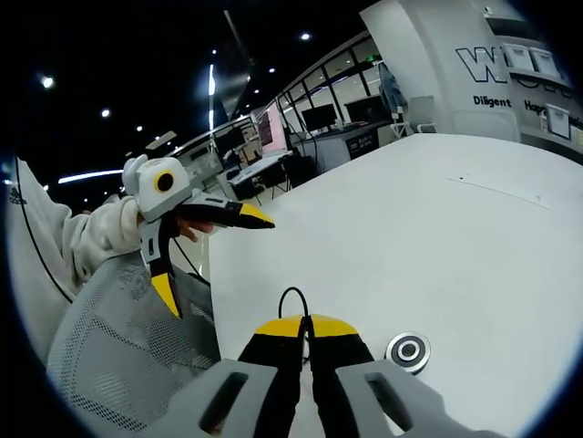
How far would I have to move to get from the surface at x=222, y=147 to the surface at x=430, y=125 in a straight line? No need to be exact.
Approximately 343 cm.
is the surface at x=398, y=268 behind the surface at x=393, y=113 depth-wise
No.
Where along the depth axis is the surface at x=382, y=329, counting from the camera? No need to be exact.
Approximately 17 cm.
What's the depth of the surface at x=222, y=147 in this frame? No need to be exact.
Approximately 331 cm.
